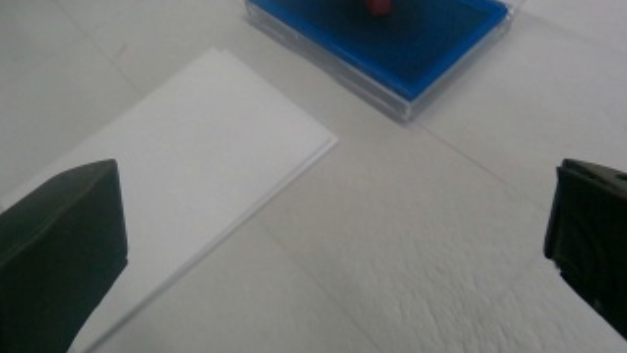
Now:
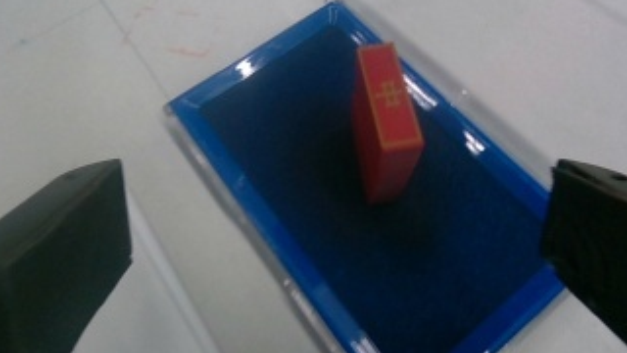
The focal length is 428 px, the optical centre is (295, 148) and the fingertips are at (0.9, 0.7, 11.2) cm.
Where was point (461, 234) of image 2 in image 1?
[428, 21]
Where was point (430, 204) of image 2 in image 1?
[408, 12]
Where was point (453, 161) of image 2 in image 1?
out of view
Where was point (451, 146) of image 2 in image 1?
out of view
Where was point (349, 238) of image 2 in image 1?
[368, 34]
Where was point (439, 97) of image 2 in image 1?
out of view
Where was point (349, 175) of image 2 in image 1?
[361, 8]
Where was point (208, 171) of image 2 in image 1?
[279, 25]
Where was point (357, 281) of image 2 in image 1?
[379, 51]
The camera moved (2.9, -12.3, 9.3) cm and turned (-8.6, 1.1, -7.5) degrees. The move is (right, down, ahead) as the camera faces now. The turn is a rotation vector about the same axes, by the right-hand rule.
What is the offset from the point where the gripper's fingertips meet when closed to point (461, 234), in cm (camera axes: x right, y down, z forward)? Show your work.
In image 1: (428, 21)
Lens distortion: small
With the camera's turn undone = (428, 21) rotated by (8.6, -1.1, 7.5) degrees = (447, -32)
Shift in y = -32 − 234 = -266 px
Pixels from centre = -32 − 148 = -180 px
Depth = (focal length × move down − pixels from centre × move ahead) / shift = (428 × (-12.3) − (-180) × 9.3) / (-266) = (-5264.4 − (-1674)) / (-266) = -3590.4 / (-266) = 13.5 cm
Right of the camera = (x − centre x) × depth / focal length = (461 − 295) × 13.5 / 428 = 5.2 cm
Down from the camera = (y − centre y) × depth / focal length = (234 − 148) × 13.5 / 428 = 2.7 cm
Offset = (right, down, depth) − fingertips = (5.2, 2.7, 13.5) − (0.9, 0.7, 11.2) = (4.3, 2.0, 2.3) cm
Between the fingers? no
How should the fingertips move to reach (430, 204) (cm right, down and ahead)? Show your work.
In image 1: (408, 12)
Lens distortion: small
With the camera's turn undone = (408, 12) rotated by (8.6, -1.1, 7.5) degrees = (428, -45)
Shift in y = -45 − 204 = -249 px
Pixels from centre = -45 − 148 = -193 px
Depth = (focal length × move down − pixels from centre × move ahead) / shift = (428 × (-12.3) − (-193) × 9.3) / (-249) = (-5264.4 − (-1794.9)) / (-249) = -3469.5 / (-249) = 13.9 cm
Right of the camera = (x − centre x) × depth / focal length = (430 − 295) × 13.9 / 428 = 4.4 cm
Down from the camera = (y − centre y) × depth / focal length = (204 − 148) × 13.9 / 428 = 1.8 cm
Offset = (right, down, depth) − fingertips = (4.4, 1.8, 13.9) − (0.9, 0.7, 11.2) = (3.5, 1.1, 2.7) cm
Between the fingers? no
